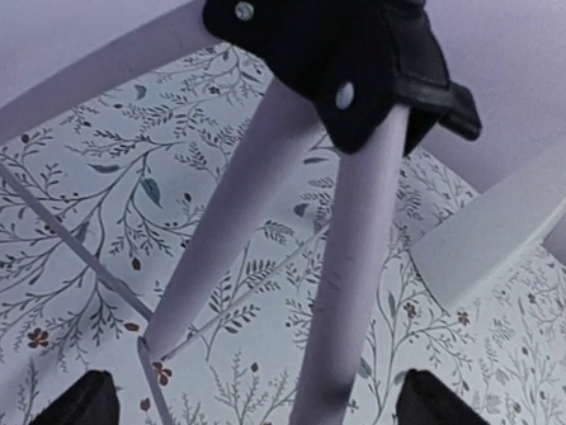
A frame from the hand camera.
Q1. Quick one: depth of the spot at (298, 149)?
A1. 11.5 cm.

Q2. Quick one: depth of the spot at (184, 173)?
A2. 38.2 cm.

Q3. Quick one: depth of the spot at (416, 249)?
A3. 44.2 cm.

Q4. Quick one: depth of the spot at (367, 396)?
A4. 31.9 cm.

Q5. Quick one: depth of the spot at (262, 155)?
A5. 11.7 cm.

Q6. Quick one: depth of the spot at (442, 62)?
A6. 8.6 cm.

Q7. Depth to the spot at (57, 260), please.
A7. 27.5 cm.

